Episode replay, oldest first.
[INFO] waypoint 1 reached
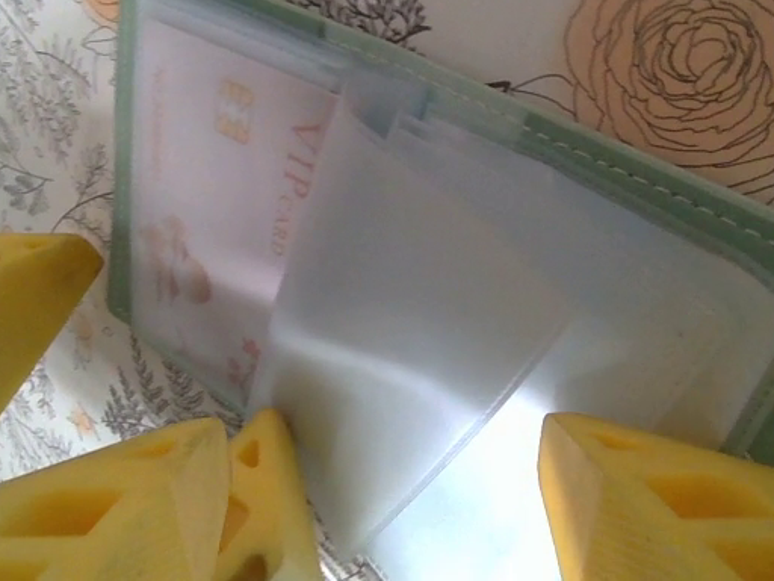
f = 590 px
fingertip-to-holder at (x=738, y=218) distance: 2.4 in
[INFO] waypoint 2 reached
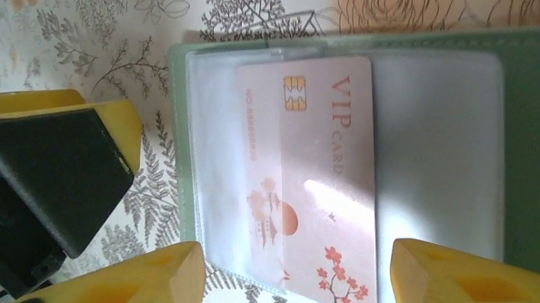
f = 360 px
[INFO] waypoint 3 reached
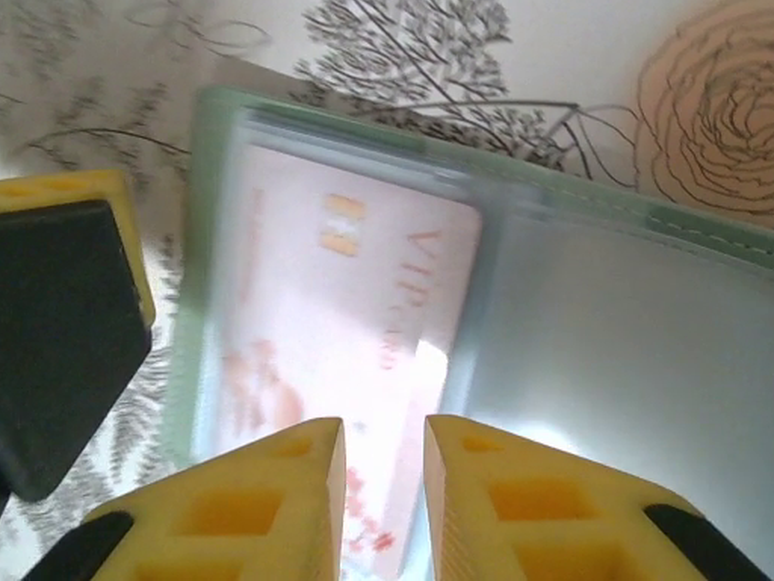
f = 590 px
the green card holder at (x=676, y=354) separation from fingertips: 2.1 in
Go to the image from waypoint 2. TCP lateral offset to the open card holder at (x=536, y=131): right: 2.2 in
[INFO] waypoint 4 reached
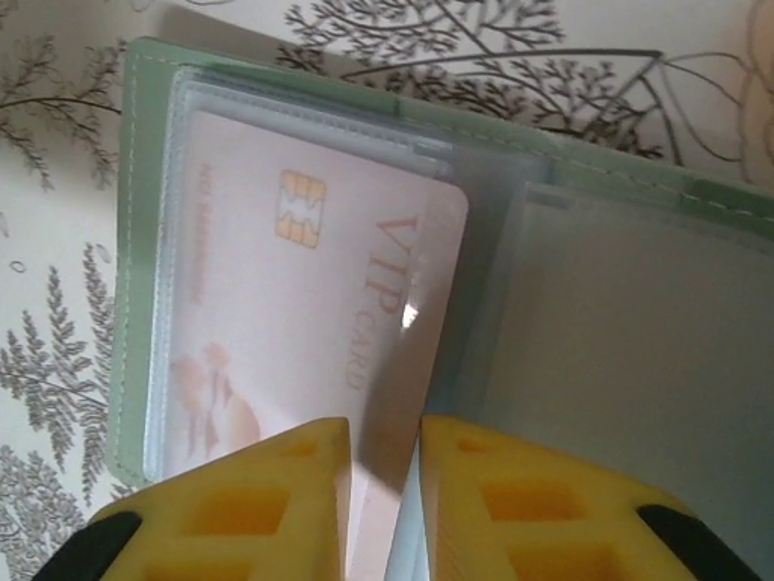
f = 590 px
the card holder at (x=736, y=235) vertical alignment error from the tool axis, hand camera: up: 1.5 in
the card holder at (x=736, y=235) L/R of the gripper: right
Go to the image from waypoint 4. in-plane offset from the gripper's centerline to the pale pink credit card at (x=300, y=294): left: 0.6 in, up: 0.5 in
